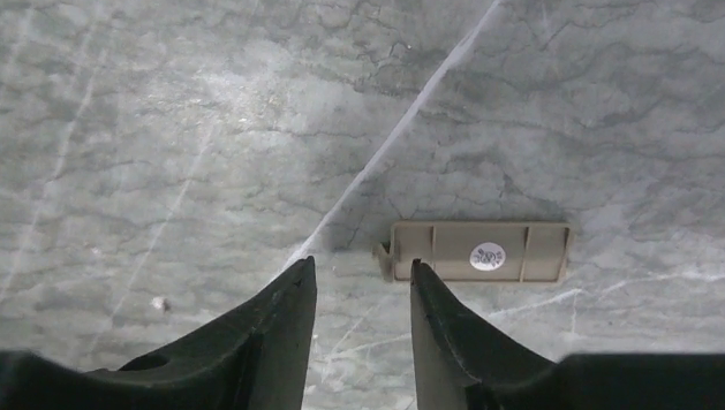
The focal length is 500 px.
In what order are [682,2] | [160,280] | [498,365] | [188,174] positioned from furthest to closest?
1. [160,280]
2. [188,174]
3. [682,2]
4. [498,365]

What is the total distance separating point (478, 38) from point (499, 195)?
4.7 cm

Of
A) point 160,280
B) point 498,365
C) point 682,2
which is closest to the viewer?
point 498,365

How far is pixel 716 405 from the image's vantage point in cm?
3.0

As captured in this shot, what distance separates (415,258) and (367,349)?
0.046 m

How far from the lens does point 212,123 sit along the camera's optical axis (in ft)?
0.463

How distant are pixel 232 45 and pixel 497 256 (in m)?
0.100

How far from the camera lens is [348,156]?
0.472 feet

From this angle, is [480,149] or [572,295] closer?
[480,149]

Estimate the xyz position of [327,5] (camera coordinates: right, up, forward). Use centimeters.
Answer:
(-0.8, 4.9, 12.3)

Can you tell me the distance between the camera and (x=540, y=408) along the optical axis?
3.9cm

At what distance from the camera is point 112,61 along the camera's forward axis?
0.438ft

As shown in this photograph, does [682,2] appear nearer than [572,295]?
Yes

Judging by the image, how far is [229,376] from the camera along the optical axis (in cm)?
7.0

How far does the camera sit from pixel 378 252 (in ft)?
0.525

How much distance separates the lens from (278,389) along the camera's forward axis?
98 mm

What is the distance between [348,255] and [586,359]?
0.131 meters

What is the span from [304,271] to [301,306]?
0.045ft

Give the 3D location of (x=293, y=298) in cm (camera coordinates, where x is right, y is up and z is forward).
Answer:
(-1.5, -2.1, 11.2)

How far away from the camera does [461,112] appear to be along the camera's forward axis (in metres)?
0.135

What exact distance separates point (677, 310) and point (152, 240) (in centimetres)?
17.8

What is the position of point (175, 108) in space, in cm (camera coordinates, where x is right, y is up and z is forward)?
(-5.1, 2.6, 13.9)

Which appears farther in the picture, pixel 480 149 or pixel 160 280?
pixel 160 280
